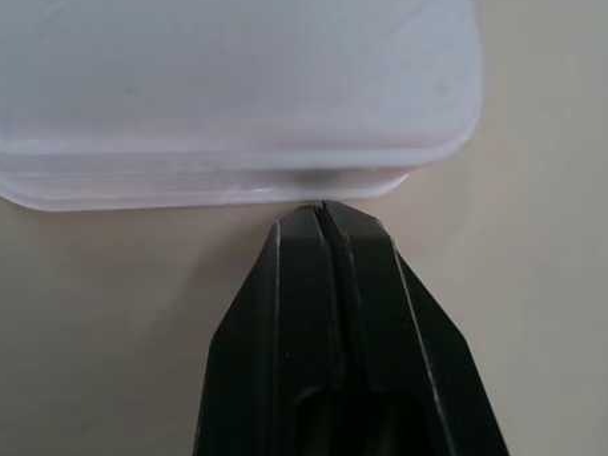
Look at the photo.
Let me know the depth of pixel (265,21). Use a full sentence.
The distance from the camera to pixel (265,21) is 3.3 inches.
Let me know the depth of pixel (466,221). Use a full sentence.
The distance from the camera to pixel (466,221) is 4.4 inches.
Let me know the depth of pixel (63,168). Use a full sentence.
The distance from the camera to pixel (63,168) is 2.9 inches.
Let me know the depth of pixel (15,198). Use a full sentence.
The distance from the camera to pixel (15,198) is 3.5 inches.
